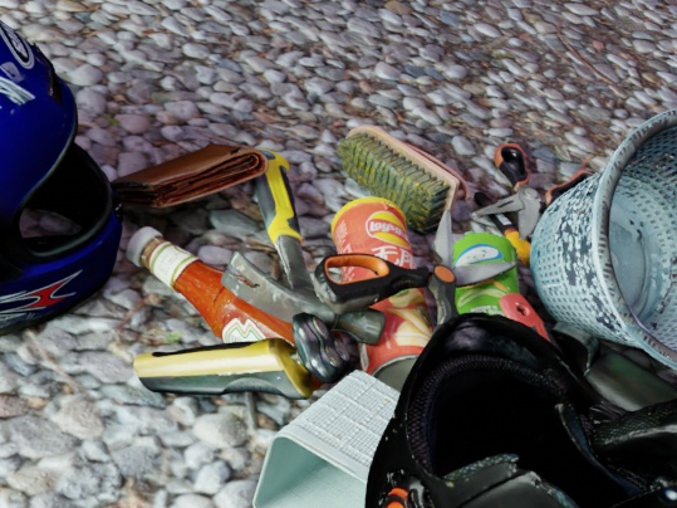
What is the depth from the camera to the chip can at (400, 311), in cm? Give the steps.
Edges: (346, 203), (401, 387)
True size across the view ≈ 16.9 cm
Apparent size = √((401 - 346)² + (387 - 203)²) = 192 px
Focal length ≈ 1150 px
Distance from the camera = focal length · true size / apparent size = 1150 · 16.9 / 192 = 101.2 cm
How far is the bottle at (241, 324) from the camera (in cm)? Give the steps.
Edges: (129, 242), (345, 358)
True size across the view ≈ 20.5 cm
Apparent size = √((345 - 129)² + (358 - 242)²) = 245 px
Distance from the camera = focal length · true size / apparent size = 1150 · 20.5 / 245 = 96.2 cm
